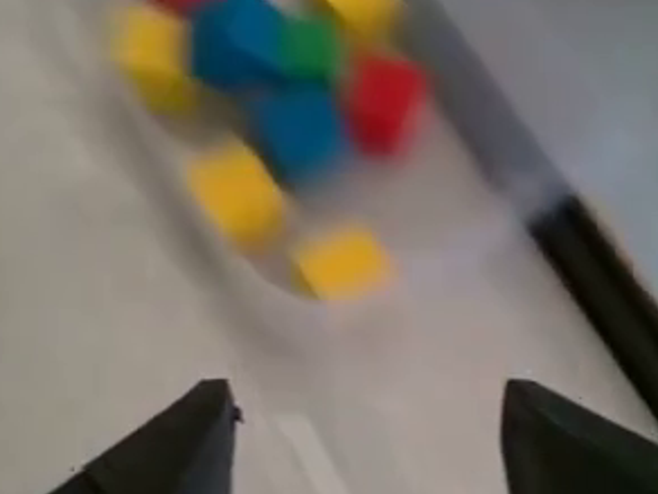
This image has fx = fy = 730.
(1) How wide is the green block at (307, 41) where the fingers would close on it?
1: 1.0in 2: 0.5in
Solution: 1
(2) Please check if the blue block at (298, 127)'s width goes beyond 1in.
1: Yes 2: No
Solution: 1
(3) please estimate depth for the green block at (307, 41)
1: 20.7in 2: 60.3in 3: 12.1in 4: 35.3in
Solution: 3
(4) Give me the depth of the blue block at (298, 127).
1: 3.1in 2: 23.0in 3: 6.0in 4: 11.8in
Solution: 4
